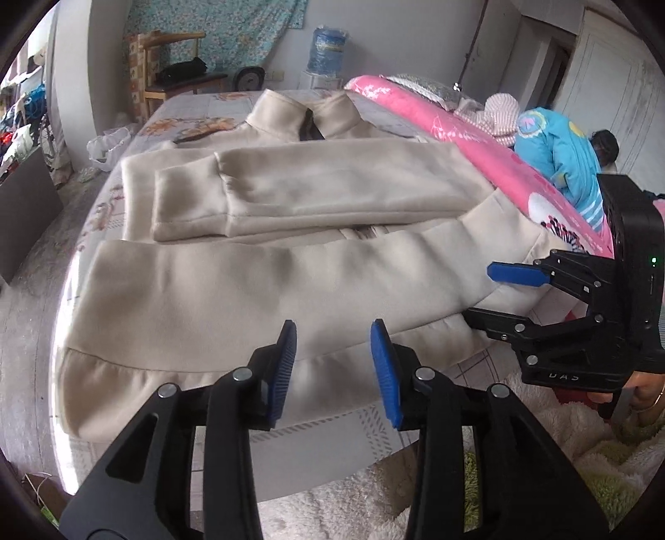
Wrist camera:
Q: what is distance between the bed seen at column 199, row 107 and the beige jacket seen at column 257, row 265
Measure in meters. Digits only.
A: 0.487
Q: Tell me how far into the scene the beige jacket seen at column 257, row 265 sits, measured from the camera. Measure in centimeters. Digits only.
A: 16.5
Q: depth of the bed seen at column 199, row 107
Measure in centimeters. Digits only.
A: 41.7
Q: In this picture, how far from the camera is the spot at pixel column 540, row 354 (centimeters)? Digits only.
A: 10.4
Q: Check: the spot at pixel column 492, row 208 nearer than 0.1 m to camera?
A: No
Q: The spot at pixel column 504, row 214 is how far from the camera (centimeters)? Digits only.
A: 26.1
